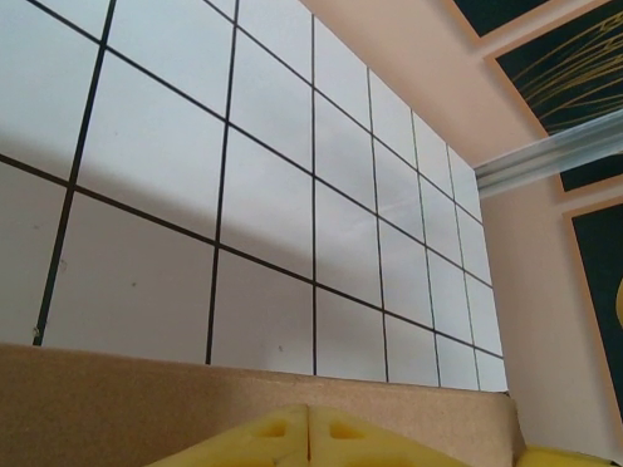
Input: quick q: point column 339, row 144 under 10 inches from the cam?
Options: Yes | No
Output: No
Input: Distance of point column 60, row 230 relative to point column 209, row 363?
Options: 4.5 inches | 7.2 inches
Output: 4.5 inches
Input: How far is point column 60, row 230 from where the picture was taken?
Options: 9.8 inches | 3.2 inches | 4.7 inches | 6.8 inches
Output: 9.8 inches
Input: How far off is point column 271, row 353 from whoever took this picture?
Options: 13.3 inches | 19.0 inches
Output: 13.3 inches
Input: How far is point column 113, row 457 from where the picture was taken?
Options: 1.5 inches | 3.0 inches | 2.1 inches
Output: 3.0 inches
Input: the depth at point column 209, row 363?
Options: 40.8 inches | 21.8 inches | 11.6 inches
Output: 11.6 inches
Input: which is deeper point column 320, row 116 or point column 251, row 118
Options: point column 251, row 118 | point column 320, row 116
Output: point column 320, row 116
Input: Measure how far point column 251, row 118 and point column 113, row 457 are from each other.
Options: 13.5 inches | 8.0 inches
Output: 13.5 inches
